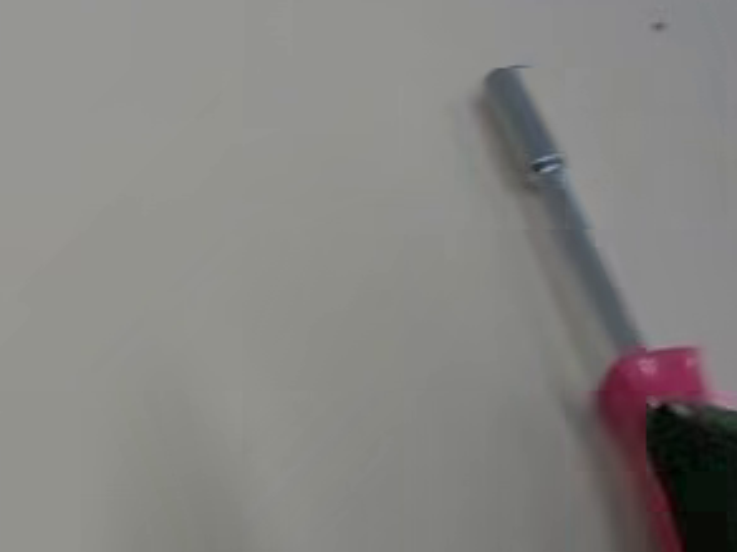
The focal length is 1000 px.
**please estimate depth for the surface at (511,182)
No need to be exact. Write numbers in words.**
Nine inches.

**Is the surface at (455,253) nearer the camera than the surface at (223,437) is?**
No.

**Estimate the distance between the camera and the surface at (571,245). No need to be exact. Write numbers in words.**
Nine inches.

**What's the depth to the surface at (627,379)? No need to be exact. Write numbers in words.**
Seven inches.

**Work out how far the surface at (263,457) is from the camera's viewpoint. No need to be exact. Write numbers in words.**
Seven inches.

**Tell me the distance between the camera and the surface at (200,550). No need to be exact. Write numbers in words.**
Seven inches.

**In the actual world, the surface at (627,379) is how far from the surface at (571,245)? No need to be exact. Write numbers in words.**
Two inches.

